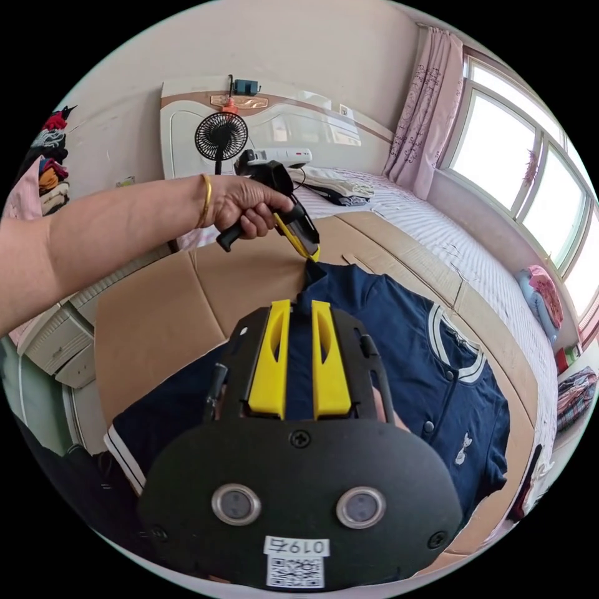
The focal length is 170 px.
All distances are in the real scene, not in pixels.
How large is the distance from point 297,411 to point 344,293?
35.9 centimetres

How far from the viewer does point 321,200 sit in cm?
110.5

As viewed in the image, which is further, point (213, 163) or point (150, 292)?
point (213, 163)

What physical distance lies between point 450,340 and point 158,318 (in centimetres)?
92.4

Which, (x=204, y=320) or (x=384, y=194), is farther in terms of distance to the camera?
(x=384, y=194)

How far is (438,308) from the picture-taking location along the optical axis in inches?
21.76

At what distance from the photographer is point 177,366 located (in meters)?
0.325

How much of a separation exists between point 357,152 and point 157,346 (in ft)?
9.440

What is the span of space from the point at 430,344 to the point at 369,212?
100.4 cm

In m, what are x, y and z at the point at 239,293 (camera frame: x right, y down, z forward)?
(-0.175, -0.026, 0.481)

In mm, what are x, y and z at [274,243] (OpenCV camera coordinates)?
(-101, -234, 658)

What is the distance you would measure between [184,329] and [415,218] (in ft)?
6.460

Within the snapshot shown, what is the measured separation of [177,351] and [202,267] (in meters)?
0.293

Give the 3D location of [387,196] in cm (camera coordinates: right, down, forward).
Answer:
(98.9, -121.5, 164.3)

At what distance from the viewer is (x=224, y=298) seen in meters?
0.461

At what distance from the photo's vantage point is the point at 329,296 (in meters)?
0.515

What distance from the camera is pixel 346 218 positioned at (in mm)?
942

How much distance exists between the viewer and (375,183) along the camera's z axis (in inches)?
75.12

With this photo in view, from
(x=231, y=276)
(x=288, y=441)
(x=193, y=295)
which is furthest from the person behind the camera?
(x=231, y=276)

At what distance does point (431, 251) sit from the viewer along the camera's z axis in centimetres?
101.5

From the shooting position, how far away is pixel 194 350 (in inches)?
14.07

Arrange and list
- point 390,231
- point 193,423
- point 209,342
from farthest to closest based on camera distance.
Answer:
point 390,231
point 209,342
point 193,423

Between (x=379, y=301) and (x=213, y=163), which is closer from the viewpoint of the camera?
(x=379, y=301)
